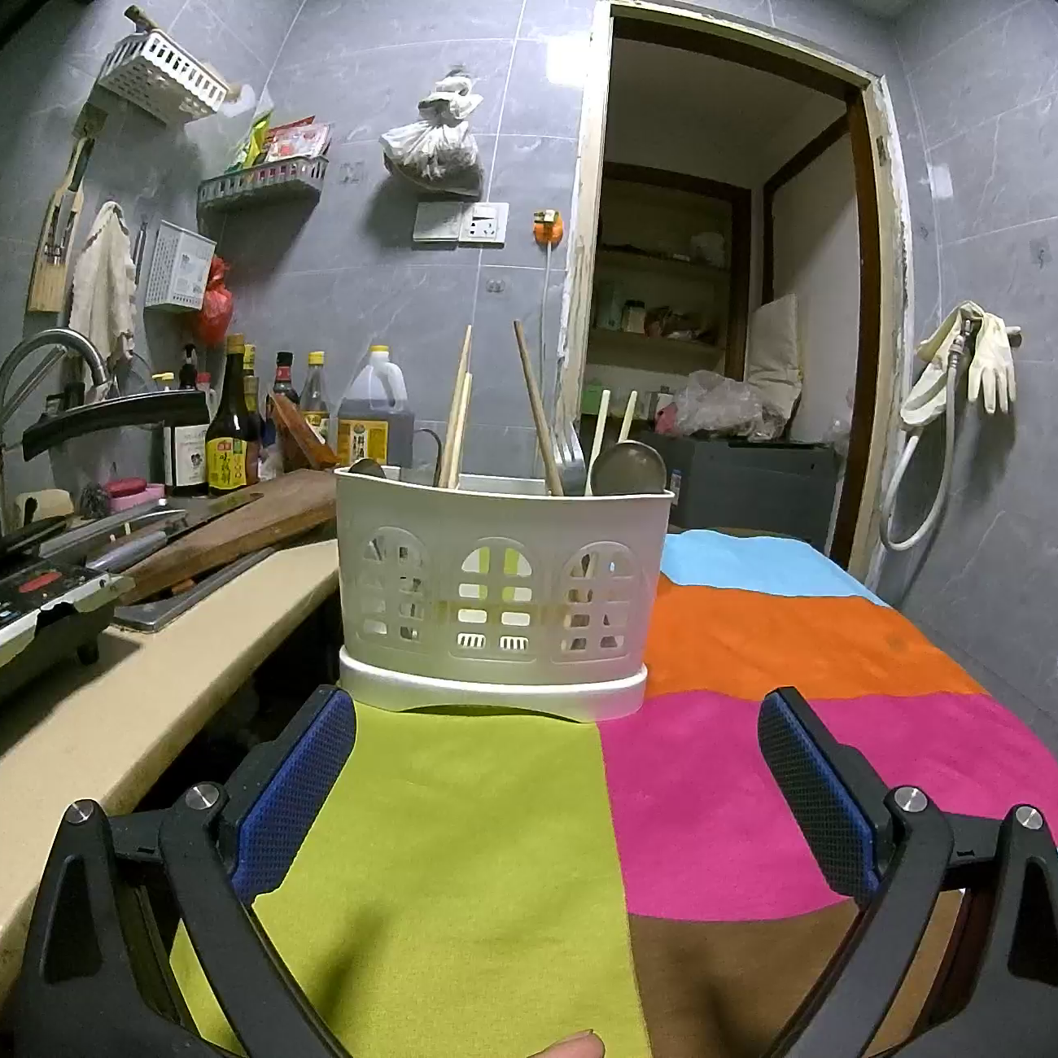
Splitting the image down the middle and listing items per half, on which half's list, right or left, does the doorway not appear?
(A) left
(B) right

A

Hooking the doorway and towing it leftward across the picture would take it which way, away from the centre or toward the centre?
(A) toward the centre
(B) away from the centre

A

